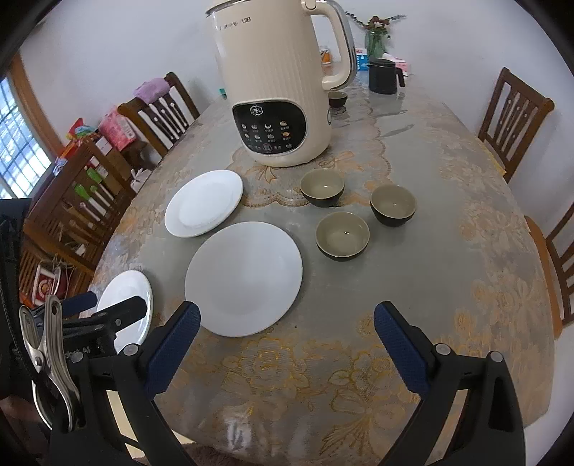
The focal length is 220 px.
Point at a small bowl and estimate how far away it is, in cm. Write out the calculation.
Location: (341, 235)
Endpoints: (318, 224), (365, 247)
Apparent span = sqrt((365 - 318)^2 + (247 - 224)^2) = 52 px
True span: about 5.9 cm
Distance = focal length * true span / apparent span = 220 * 5.9 / 52 = 25.0 cm
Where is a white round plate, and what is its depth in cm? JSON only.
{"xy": [130, 284], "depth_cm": 28.0}
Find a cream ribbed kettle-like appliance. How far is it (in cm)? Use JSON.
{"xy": [278, 88], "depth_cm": 24.0}
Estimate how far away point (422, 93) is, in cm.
50.4
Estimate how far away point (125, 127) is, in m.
1.242
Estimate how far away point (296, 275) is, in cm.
23.7
